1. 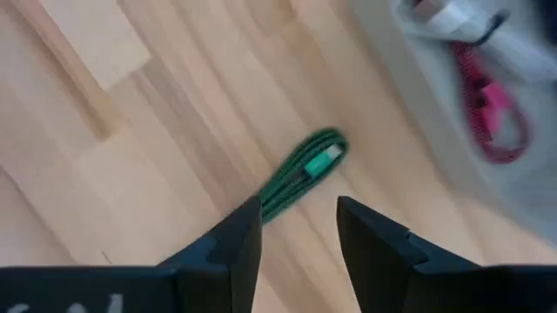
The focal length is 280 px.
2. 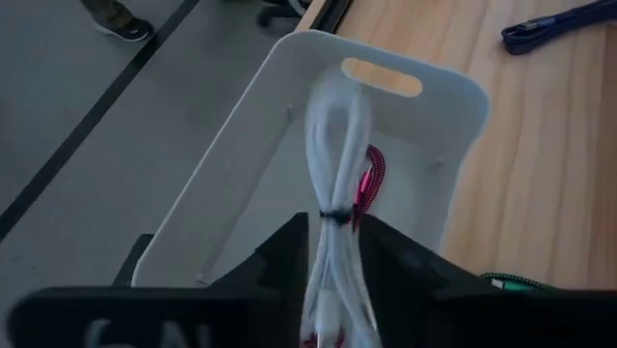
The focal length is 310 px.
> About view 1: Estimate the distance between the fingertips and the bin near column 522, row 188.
191 mm
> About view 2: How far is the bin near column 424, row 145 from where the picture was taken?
254 mm
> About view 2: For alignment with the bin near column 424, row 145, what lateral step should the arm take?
82 mm to the right
